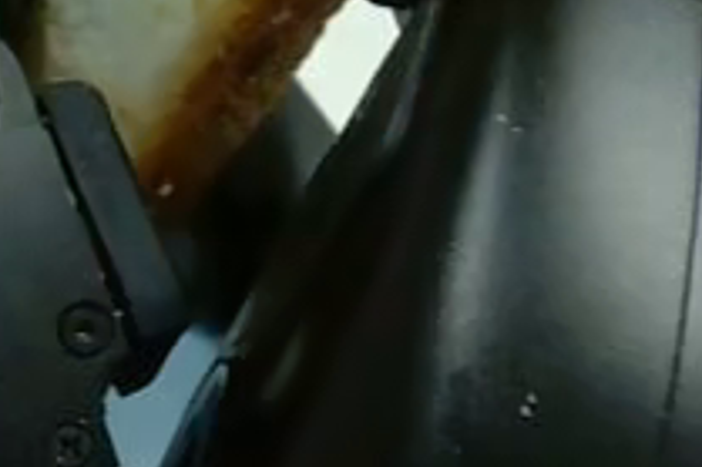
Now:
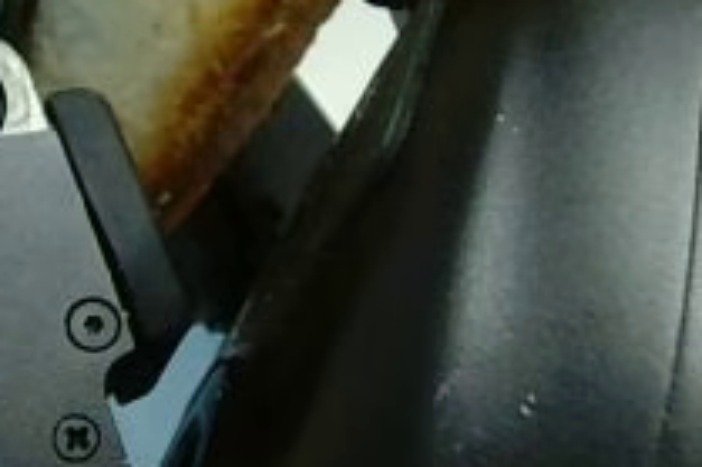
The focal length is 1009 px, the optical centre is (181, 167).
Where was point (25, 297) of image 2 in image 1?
moved
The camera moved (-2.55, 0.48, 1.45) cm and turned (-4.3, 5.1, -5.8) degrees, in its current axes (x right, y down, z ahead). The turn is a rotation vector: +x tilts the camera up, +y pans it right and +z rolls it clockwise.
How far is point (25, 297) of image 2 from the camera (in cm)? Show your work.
Match in image 1: it moved, so can't triangulate
Depth by eye ≈ 7.4 cm
